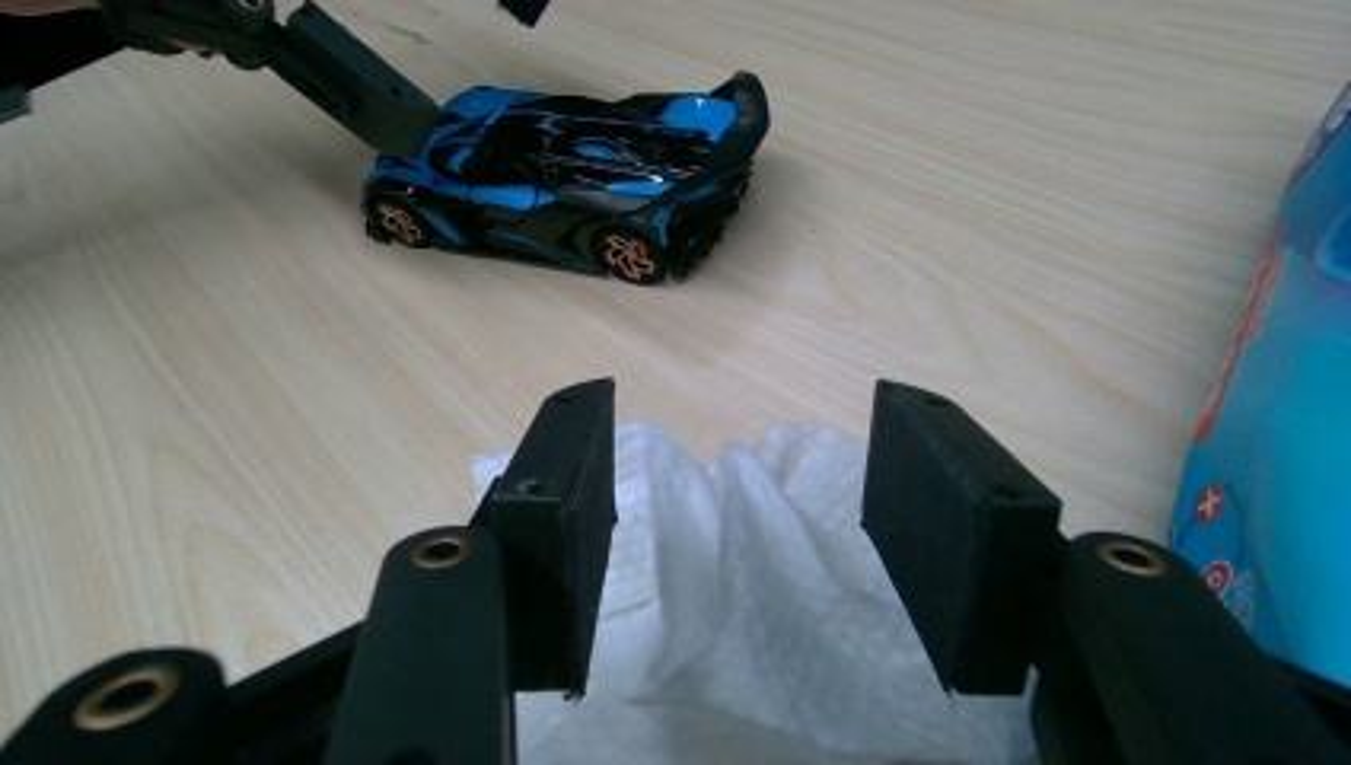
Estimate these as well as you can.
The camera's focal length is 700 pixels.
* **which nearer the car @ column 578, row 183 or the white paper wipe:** The white paper wipe
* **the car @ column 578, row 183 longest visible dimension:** 13 centimetres
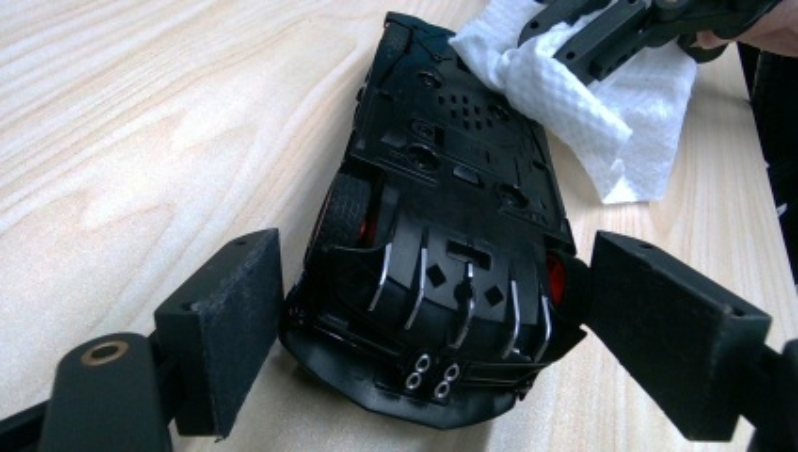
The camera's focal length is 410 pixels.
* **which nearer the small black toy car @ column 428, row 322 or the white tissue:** The small black toy car
